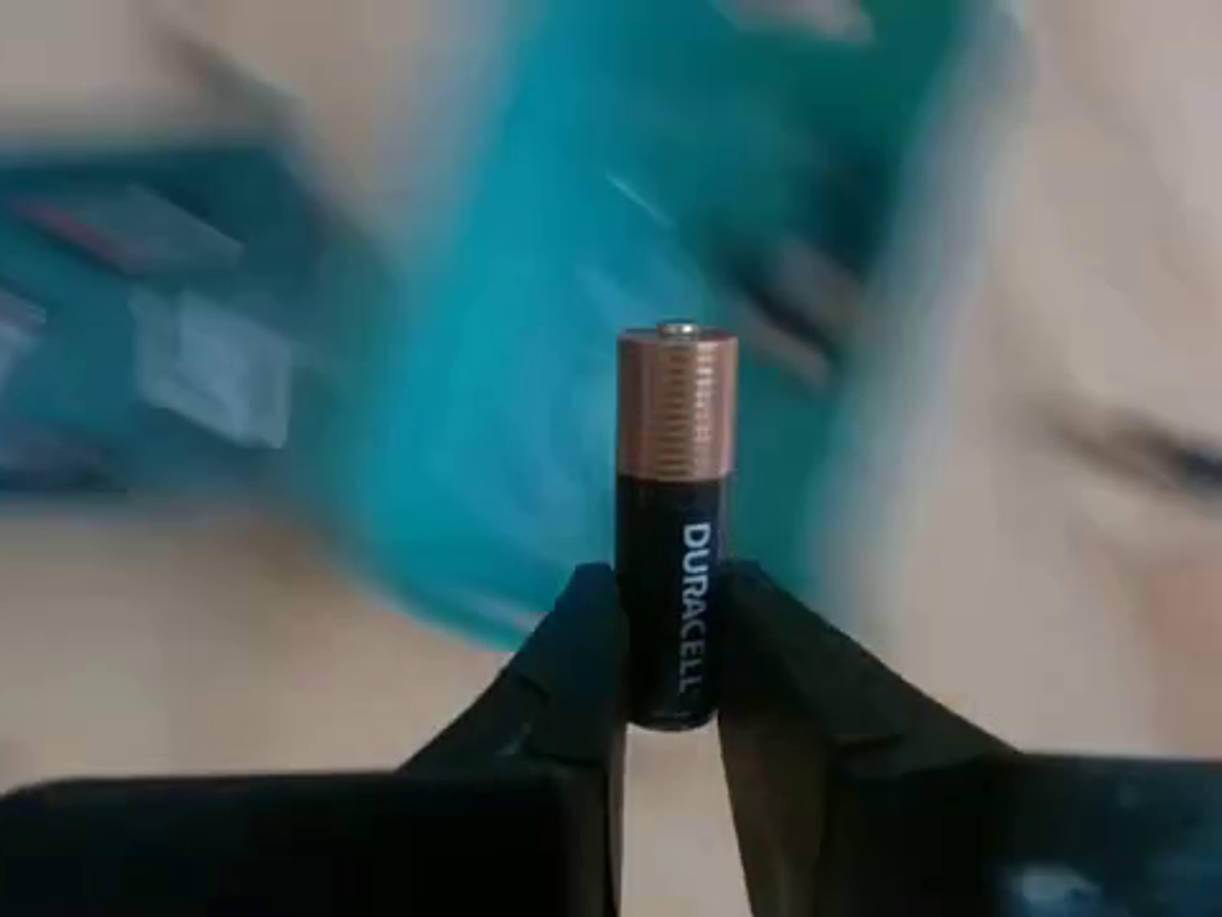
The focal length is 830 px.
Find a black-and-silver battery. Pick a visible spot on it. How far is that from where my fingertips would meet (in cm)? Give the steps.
Where the fingertips would meet: at (669, 604), depth ~ 10.9 cm
Black-and-silver battery: at (681, 357), depth ~ 8.7 cm
Forward = object depth - fingertip depth = 8.7 - 10.9 = -2.2 cm
Right of the fingertips ~ -0.1 cm
Down from the fingertips ~ -3.0 cm
Straight-line distance = sqrt(forward**2 + right**2 + down**2) = sqrt((-2.2)**2 + (-0.1)**2 + (-3.0)**2) = 3.7 cm
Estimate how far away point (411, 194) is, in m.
0.237
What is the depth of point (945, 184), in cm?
21.2
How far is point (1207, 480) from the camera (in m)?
0.190
